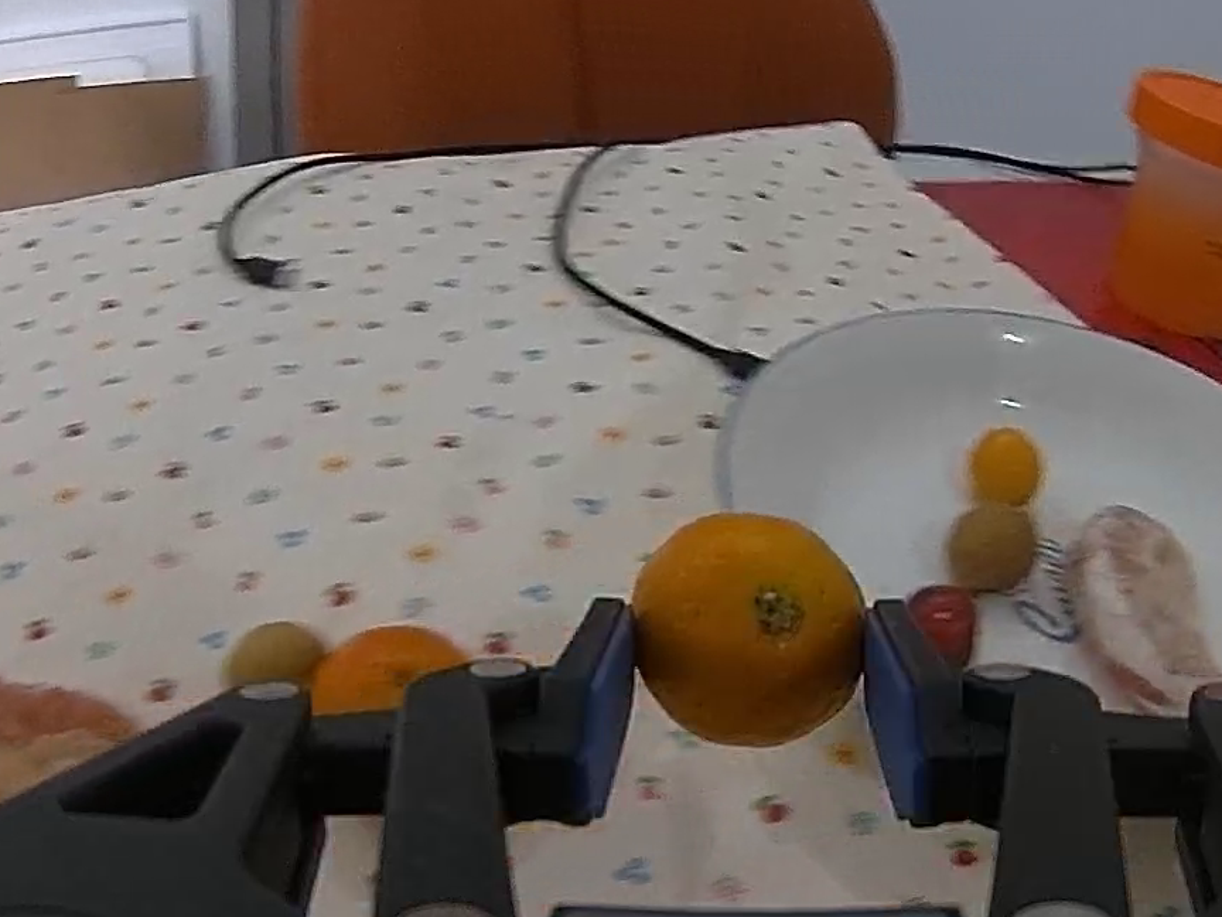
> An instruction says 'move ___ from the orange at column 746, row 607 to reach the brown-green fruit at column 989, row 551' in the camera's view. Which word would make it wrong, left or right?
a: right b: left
b: left
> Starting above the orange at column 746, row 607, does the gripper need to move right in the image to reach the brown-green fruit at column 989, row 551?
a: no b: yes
b: yes
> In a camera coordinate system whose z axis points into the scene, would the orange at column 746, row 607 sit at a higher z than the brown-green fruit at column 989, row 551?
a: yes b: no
b: no
